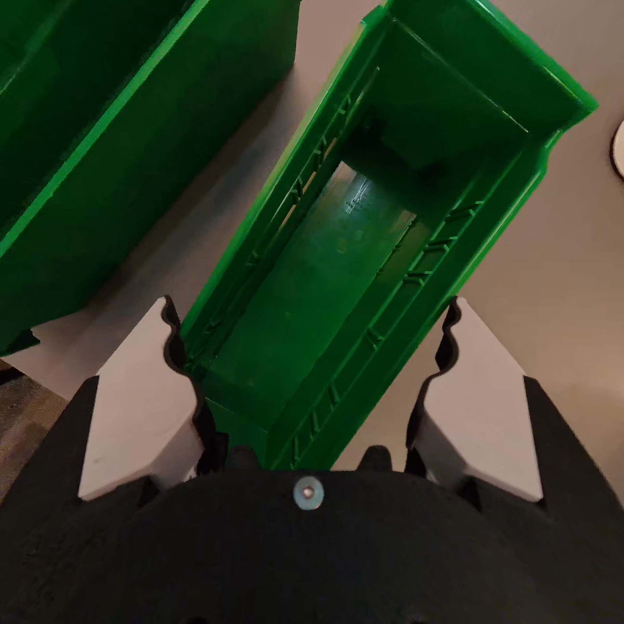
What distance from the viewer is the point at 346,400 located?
0.156 m

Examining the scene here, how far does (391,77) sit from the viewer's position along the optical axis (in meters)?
0.150

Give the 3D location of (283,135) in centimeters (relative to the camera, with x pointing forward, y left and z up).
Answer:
(20.6, 2.2, 13.9)

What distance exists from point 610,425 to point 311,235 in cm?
35.1

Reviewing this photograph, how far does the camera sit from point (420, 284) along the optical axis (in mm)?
150

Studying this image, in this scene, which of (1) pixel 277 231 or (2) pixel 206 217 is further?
(2) pixel 206 217

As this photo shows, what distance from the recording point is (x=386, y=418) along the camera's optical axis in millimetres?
250

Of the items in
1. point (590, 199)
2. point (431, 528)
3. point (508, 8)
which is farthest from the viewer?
point (590, 199)

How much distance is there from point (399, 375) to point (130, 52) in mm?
324

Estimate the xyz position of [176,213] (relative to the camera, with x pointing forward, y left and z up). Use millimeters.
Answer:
(211, 109, 79)

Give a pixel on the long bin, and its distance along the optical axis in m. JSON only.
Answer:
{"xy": [371, 236], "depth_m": 0.219}

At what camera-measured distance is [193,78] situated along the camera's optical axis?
0.127 meters

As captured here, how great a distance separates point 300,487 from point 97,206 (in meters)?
0.167

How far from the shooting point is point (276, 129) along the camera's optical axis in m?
0.205

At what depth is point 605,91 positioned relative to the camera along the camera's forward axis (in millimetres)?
211

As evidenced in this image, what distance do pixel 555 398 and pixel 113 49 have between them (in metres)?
0.458

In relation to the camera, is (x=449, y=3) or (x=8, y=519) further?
(x=449, y=3)

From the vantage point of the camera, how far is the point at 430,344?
24.0 cm
